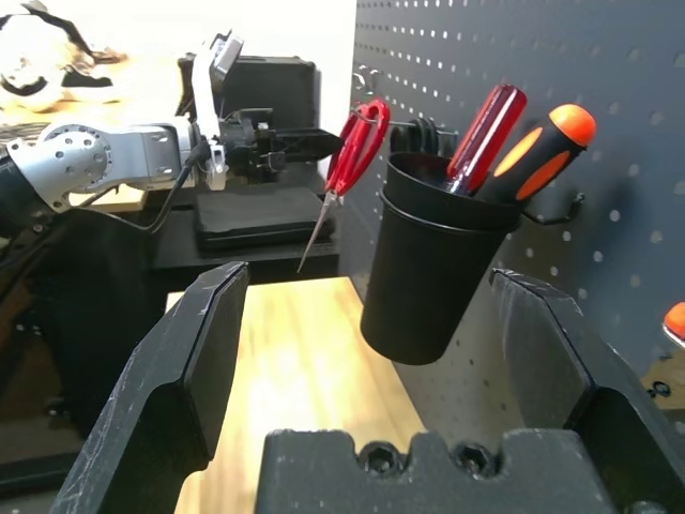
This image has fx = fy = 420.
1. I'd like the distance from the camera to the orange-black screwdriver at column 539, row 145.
19.6cm
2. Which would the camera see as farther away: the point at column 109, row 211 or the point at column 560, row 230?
the point at column 109, row 211
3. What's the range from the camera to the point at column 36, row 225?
32.9cm
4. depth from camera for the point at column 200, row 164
35.5cm
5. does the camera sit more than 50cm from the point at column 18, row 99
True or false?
true
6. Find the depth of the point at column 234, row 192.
115.3cm
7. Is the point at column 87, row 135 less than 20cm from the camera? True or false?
false
